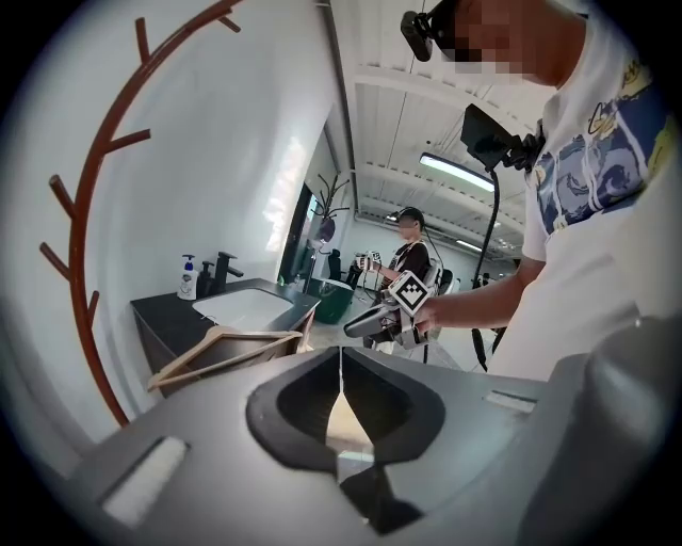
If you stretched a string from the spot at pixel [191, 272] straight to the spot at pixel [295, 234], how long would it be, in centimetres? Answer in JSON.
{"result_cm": 175.5}
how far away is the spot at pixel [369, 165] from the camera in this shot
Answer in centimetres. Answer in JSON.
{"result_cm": 284.5}
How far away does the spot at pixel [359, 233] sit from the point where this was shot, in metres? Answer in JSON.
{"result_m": 4.323}
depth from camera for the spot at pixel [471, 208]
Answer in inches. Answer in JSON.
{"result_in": 107.9}
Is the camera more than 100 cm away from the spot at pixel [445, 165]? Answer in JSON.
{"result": true}
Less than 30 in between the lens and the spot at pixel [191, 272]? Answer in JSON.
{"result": true}
